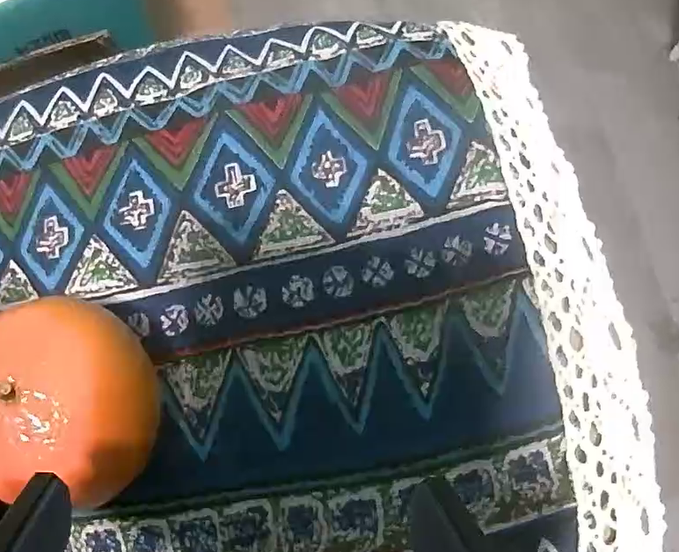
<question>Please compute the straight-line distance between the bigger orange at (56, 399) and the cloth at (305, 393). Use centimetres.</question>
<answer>8.0</answer>
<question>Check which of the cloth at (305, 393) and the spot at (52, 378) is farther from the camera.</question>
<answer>cloth at (305, 393)</answer>
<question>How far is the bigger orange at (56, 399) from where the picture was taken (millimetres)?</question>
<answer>123</answer>
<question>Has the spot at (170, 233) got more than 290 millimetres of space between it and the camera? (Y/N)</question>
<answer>N</answer>
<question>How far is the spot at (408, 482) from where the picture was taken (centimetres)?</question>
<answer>16.1</answer>
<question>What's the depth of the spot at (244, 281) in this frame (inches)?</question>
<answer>7.3</answer>
